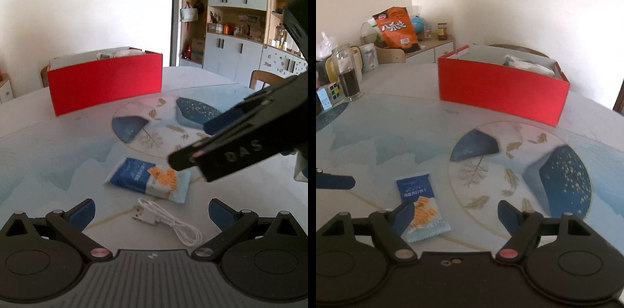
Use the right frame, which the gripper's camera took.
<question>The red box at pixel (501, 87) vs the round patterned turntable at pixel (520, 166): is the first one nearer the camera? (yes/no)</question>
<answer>no</answer>
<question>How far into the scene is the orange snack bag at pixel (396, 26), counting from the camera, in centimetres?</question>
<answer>59.1</answer>
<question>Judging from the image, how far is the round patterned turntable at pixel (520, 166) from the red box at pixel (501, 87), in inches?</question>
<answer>6.6</answer>
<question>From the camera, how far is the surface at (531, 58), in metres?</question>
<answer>0.441</answer>
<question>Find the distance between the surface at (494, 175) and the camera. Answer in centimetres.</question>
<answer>25.2</answer>
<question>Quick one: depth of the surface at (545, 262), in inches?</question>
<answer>1.9</answer>
